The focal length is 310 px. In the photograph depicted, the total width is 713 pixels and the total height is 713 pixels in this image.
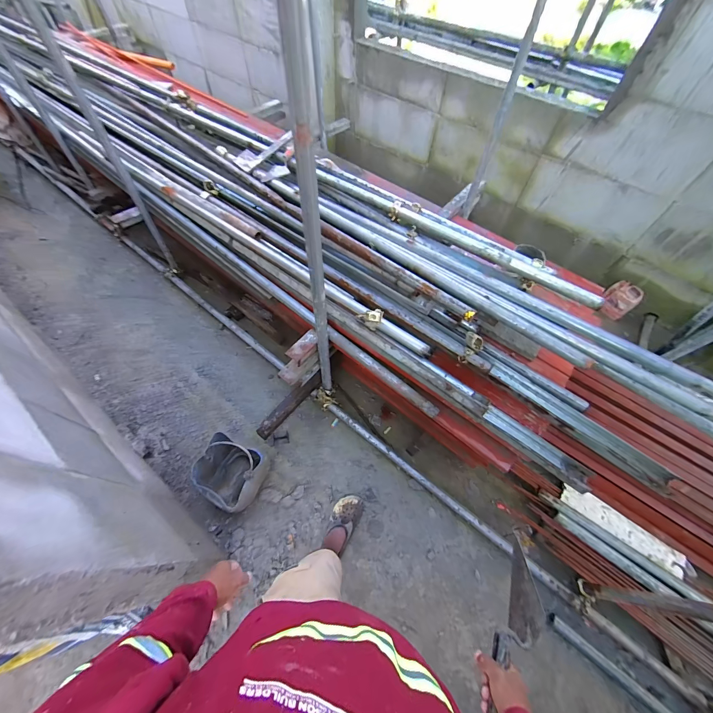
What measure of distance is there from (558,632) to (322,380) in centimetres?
141.2

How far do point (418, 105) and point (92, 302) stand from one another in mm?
2526

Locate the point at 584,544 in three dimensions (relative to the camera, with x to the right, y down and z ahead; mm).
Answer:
(979, 811, 1325)

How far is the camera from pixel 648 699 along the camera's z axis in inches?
44.10

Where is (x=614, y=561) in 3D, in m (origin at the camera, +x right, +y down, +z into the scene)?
(1.094, 0.871, 1.307)

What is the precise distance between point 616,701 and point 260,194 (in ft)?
8.173

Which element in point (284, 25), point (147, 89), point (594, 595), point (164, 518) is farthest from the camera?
point (147, 89)

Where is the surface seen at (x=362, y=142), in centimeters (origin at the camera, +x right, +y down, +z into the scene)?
(4.3, -166.4, 239.2)

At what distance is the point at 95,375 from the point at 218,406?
705mm

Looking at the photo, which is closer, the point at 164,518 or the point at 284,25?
the point at 284,25

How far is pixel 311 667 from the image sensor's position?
0.236 meters

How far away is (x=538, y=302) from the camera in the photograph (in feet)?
3.529

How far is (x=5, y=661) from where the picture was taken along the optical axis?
33.78 inches

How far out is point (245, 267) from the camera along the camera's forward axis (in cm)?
144.4

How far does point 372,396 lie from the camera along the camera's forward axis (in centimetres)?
170.5

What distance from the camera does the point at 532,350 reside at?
4.243 feet

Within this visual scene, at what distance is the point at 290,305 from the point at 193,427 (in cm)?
84.4

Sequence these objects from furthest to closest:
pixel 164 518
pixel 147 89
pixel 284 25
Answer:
1. pixel 147 89
2. pixel 164 518
3. pixel 284 25

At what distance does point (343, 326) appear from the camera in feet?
4.228

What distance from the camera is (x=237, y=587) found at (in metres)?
0.597

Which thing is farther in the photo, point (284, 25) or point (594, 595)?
point (594, 595)

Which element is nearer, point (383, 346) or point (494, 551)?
point (383, 346)

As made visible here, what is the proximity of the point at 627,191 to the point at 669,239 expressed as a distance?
0.372 m
